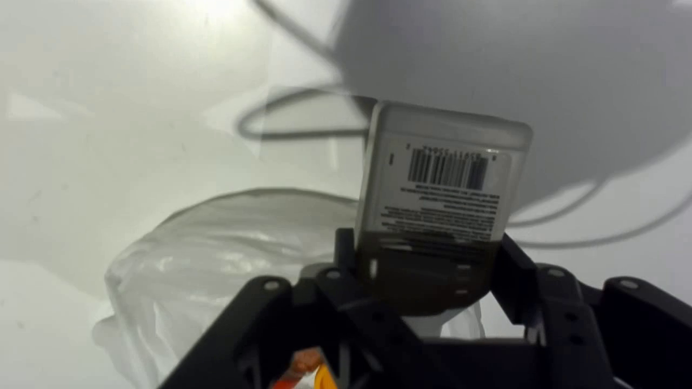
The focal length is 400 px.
Quick one: depth of the bag near 216,254? Reply in plain English.
Answer: Roughly 30.2 centimeters.
Please tell me the depth of the bottle near 443,178 as seen from the camera. Reply in plain English.
Answer: 13.4 centimeters.
which one closer to camera, pixel 247,87 or pixel 391,237? Reply in plain English.
Answer: Looks like pixel 391,237.
If I'm looking through this camera, how far away is pixel 240,146? Reply in plain English.
Answer: Estimated at 26.5 centimeters.
